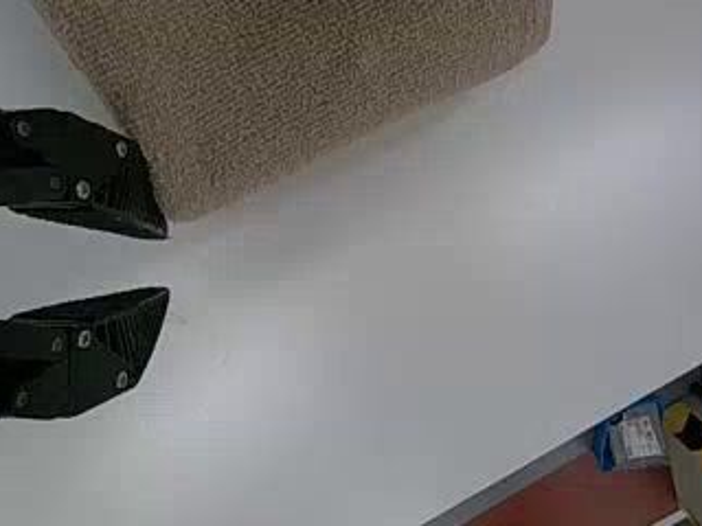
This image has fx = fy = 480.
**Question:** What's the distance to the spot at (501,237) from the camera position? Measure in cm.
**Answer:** 28.9 cm

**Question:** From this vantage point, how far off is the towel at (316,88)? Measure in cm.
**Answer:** 19.1 cm

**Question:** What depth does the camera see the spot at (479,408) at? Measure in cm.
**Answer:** 35.6 cm

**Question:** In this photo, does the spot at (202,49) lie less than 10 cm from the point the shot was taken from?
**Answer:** No

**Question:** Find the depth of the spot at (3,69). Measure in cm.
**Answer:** 18.0 cm

